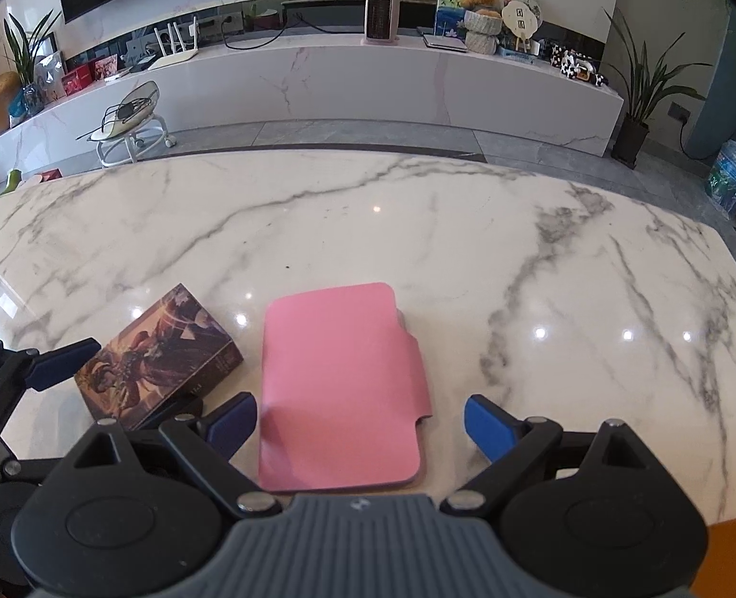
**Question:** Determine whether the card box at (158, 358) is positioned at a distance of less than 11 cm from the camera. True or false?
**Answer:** False.

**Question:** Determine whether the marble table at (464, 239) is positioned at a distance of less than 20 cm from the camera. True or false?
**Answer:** False.

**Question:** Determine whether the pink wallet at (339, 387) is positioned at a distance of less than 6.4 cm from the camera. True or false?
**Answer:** False.

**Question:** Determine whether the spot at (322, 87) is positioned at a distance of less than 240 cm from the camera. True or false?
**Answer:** True.

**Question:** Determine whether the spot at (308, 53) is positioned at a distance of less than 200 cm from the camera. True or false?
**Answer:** True.

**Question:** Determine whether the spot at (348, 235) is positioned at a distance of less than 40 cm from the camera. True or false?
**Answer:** True.

